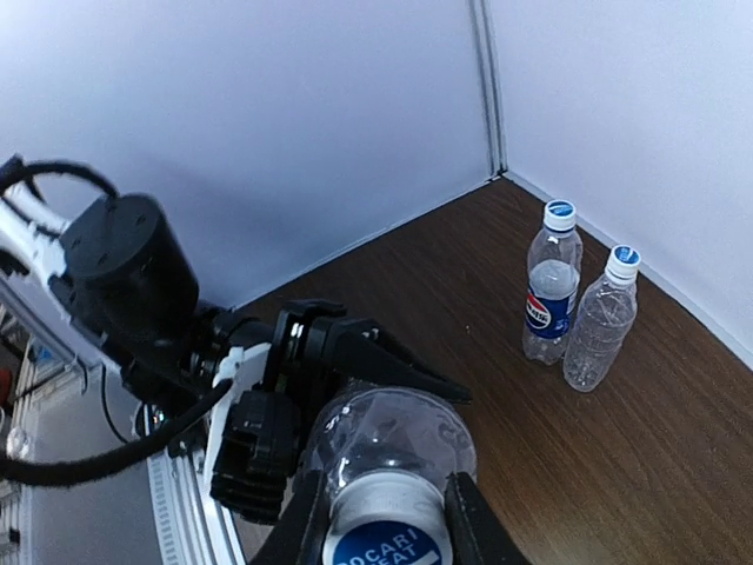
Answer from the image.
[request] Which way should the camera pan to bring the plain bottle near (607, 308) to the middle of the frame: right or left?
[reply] Right
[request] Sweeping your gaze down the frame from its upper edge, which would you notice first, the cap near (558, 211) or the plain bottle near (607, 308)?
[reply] The cap
